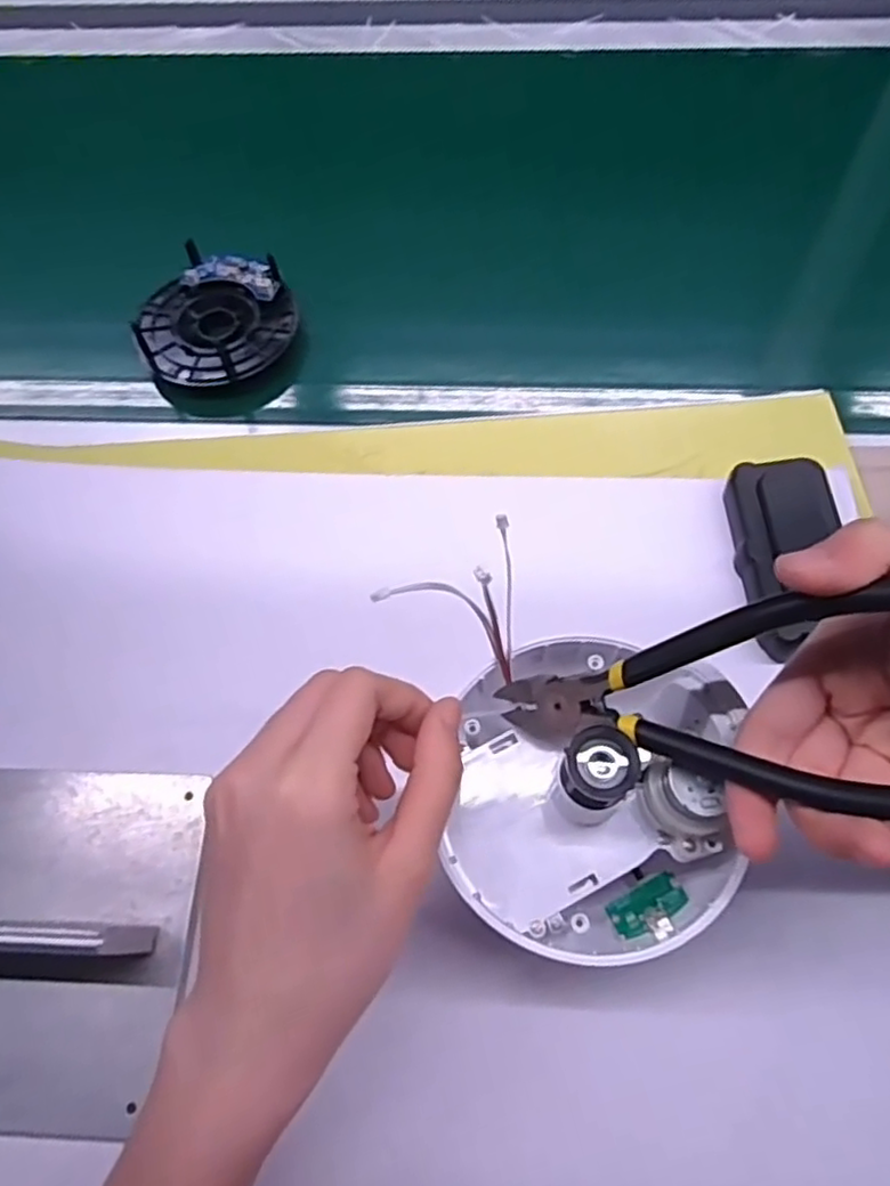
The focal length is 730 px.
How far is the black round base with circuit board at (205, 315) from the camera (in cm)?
46.7
